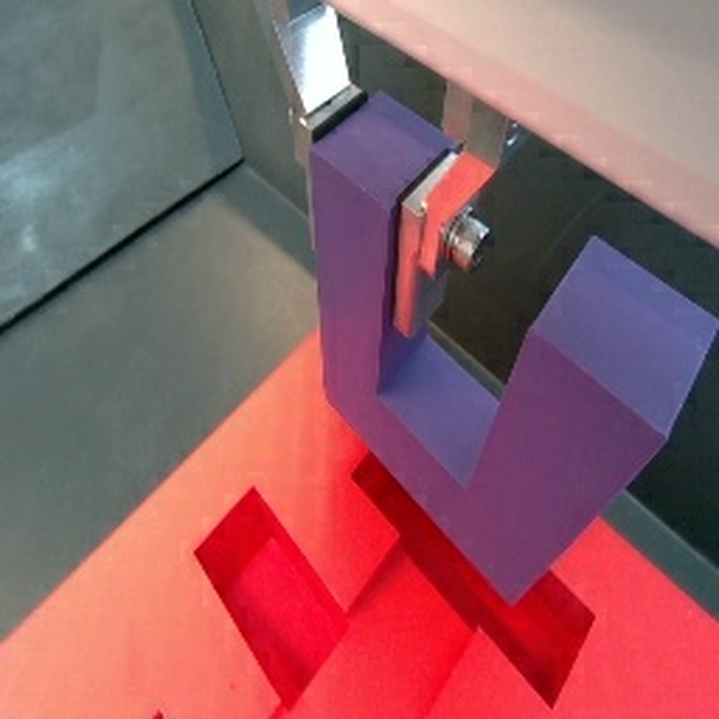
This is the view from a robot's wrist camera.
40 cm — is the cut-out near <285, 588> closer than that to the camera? yes
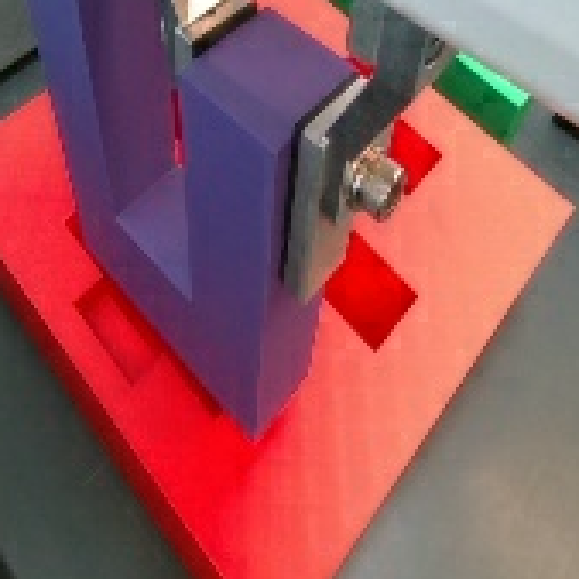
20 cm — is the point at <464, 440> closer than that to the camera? no
